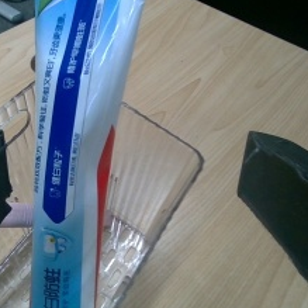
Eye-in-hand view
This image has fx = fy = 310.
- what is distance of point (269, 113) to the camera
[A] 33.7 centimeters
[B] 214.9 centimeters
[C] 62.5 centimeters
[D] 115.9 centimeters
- [A]
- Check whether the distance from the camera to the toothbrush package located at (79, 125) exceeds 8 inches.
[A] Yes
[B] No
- [B]
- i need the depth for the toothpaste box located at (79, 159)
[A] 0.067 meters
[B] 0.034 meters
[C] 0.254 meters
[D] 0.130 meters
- [D]
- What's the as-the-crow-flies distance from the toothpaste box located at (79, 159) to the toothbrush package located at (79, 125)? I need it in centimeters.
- 1.5 centimeters.
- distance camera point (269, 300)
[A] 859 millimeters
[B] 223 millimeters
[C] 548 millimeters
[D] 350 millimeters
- [B]
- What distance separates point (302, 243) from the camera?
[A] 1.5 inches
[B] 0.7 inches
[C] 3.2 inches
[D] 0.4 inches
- [C]
